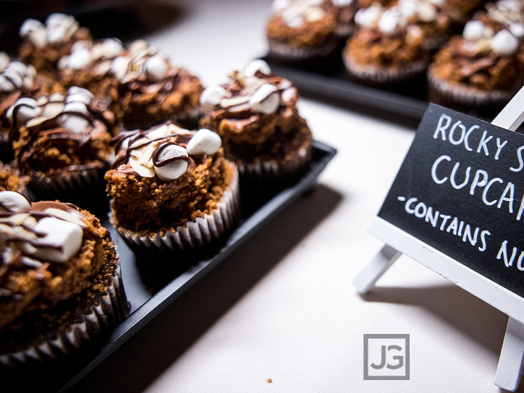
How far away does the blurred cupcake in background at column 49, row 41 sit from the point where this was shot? 16.4 inches
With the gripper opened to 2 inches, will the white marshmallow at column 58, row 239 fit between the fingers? yes
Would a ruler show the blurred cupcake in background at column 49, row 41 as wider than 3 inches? no
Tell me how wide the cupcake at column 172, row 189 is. 2.4 inches
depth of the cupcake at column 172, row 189 9.9 inches
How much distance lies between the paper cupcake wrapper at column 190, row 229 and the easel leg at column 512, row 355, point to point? 5.9 inches
